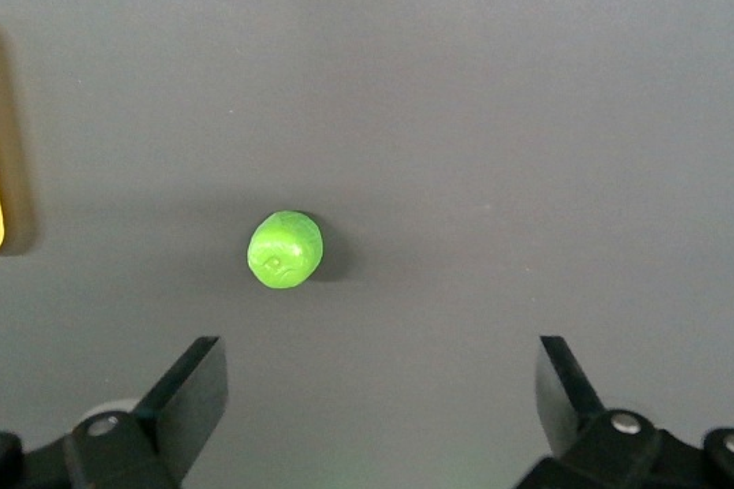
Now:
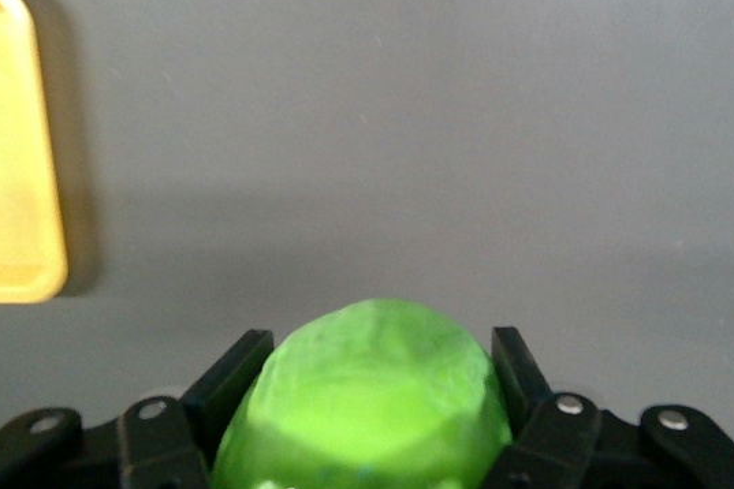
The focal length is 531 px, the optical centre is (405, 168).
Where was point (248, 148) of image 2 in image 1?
[143, 136]
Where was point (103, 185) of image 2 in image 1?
[33, 166]
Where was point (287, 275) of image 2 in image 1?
[180, 235]
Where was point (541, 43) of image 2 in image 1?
[364, 50]
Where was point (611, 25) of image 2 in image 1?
[418, 35]
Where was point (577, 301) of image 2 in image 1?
[409, 254]
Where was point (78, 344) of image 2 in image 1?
[20, 293]
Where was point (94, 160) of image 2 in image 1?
[26, 147]
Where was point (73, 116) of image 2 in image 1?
[7, 113]
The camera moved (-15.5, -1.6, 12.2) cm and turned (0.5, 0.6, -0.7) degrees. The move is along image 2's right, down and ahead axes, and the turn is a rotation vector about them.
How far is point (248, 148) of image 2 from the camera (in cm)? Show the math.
Match in image 1: (143, 136)
Lens distortion: small
Without the rotation = (143, 136) rotated by (-0.5, -0.6, 0.7) degrees = (137, 137)
Disparity in x = 137 − 248 = -111 px
Pixels from centre = 137 − 405 = -268 px
Depth = (focal length × move right − pixels from centre × move ahead) / disparity = (531 × (-15.5) − (-268) × 12.2) / (-111) = (-8230.5 − (-3269.6)) / (-111) = -4960.9 / (-111) = 44.7 cm
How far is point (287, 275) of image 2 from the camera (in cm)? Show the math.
Match in image 1: (180, 235)
Lens distortion: small
Without the rotation = (180, 235) rotated by (-0.5, -0.6, 0.7) degrees = (172, 237)
Disparity in x = 172 − 287 = -115 px
Pixels from centre = 172 − 405 = -233 px
Depth = (focal length × move right − pixels from centre × move ahead) / disparity = (531 × (-15.5) − (-233) × 12.2) / (-115) = (-8230.5 − (-2842.6)) / (-115) = -5387.9 / (-115) = 46.9 cm
